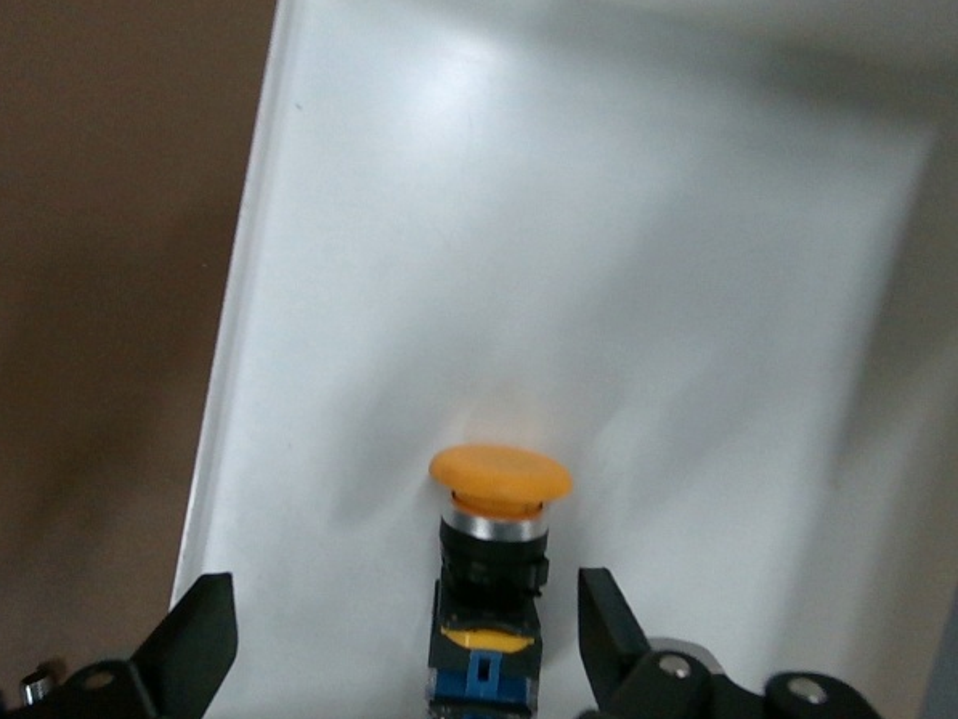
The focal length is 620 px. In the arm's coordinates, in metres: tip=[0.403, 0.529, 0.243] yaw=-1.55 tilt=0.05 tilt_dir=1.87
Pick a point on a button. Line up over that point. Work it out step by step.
Button: pixel (496, 565)
Spot straight below the gripper: (425, 498)
Error right in the image ≈ 0.025 m
Error up in the image ≈ -0.008 m
Image right, in the arm's axes = (cos(yaw), sin(yaw)) = (cos(-1.55), sin(-1.55)) = (0.021, -1.000)
Image up, in the arm's axes = (-sin(yaw), cos(yaw)) = (1.000, 0.021)
Move = error right * image right + error up * image up = 0.025 * (0.021, -1.000) + (-0.008) * (1.000, 0.021) = (-0.007, -0.025) m
Goal = tip + move = (0.403, 0.529) + (-0.007, -0.025) = (0.396, 0.504) m
Length of the move = sqrt((-0.007)^2 + (-0.025)^2) = 0.026 m
Lined up already (within 0.02 m)? 0.026 >= 0.02, so no
